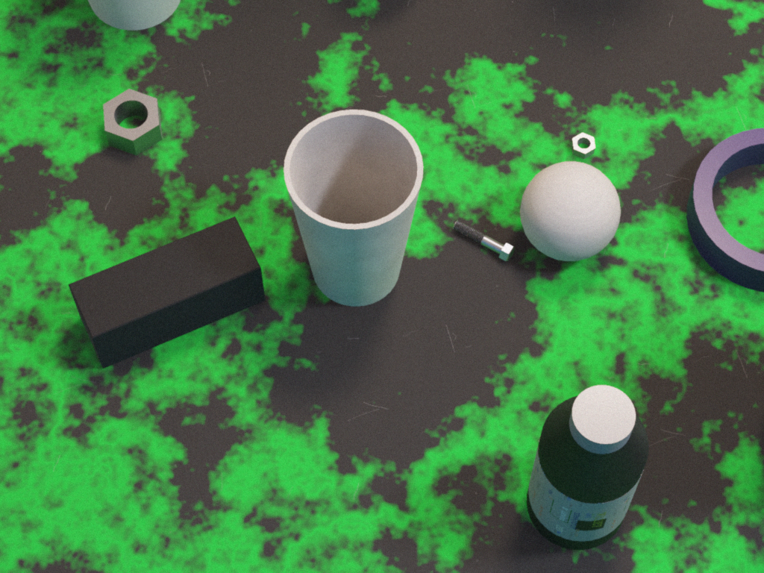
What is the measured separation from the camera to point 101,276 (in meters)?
0.906

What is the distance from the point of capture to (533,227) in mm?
925

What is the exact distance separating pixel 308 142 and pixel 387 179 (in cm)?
5.8

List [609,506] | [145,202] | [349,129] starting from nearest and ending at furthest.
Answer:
[609,506] → [349,129] → [145,202]

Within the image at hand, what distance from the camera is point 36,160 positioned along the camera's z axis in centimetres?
98.8

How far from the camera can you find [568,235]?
0.916m

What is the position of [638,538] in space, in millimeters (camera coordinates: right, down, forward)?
(137, 134, 882)

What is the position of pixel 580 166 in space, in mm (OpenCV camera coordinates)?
(111, -67, 926)

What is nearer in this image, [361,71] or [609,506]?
[609,506]

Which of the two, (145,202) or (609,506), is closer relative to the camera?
(609,506)

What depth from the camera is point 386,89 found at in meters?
1.011

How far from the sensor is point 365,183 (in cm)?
92.3

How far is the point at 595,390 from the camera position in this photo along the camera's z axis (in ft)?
2.581

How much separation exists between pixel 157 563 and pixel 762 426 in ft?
1.107

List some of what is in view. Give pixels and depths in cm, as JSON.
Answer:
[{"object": "nut", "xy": [584, 140], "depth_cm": 99.1}, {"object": "block", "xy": [168, 292], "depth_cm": 90.2}]

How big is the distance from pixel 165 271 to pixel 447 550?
21.6cm

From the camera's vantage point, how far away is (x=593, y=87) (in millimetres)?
1012

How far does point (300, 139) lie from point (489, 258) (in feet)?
0.502
